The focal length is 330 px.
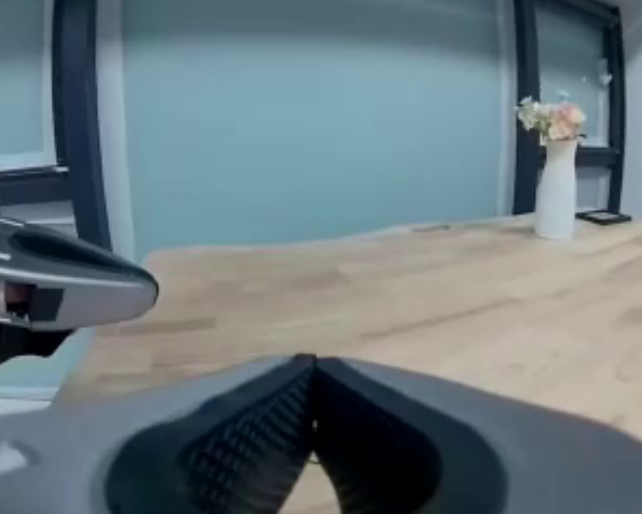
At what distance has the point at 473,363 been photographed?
0.347 meters

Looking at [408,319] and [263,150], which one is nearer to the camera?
[408,319]

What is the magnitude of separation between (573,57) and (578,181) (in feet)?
2.246

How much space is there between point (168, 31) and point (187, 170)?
1.509 ft

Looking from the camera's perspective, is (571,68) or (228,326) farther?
(571,68)

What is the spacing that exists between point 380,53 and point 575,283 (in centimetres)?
97.6

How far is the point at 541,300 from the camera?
458 millimetres

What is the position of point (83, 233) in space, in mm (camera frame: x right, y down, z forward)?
(-718, -50, 864)

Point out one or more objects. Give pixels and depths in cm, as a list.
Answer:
- white vase (556,191): 67.8 cm

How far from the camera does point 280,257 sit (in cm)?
69.4

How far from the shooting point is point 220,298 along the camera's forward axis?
0.513 m

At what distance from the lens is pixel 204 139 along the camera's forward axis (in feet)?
3.202

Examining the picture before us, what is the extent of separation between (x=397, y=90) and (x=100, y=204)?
3.601ft

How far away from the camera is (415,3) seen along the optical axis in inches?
39.37

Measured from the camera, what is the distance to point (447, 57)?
1.107 m

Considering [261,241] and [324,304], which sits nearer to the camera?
[324,304]

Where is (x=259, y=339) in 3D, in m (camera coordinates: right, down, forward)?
(-0.076, 0.103, 0.406)

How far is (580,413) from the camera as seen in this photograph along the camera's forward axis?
25.6cm
